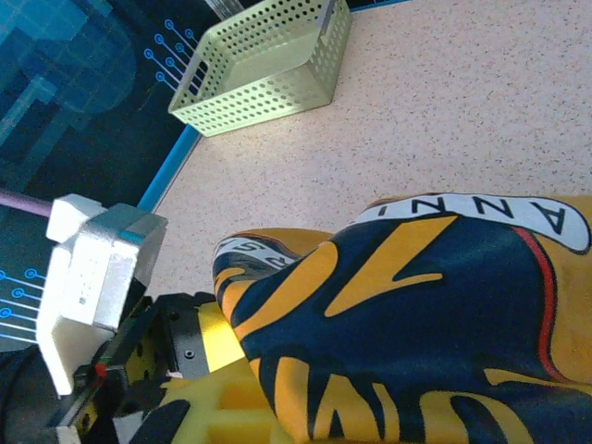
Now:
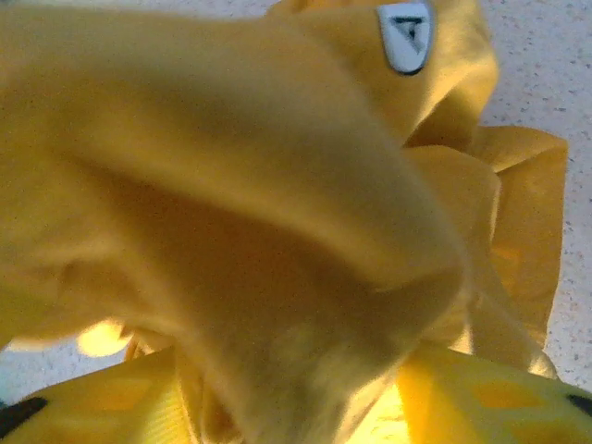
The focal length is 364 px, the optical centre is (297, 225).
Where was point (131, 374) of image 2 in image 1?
on the gripper
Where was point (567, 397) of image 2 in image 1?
on the gripper
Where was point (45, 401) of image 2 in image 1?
on the gripper
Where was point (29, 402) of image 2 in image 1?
on the gripper
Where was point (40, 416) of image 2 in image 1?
on the gripper
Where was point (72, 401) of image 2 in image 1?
on the gripper
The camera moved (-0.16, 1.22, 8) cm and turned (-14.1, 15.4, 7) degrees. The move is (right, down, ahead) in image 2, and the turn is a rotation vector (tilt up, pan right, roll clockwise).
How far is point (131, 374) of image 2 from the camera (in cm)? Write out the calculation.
Match in image 1: it moves with the camera, so can't triangulate
Depth by eye ≈ 7.3 cm
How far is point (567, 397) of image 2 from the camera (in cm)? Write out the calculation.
Match in image 1: it moves with the camera, so can't triangulate
Depth by eye ≈ 6.3 cm
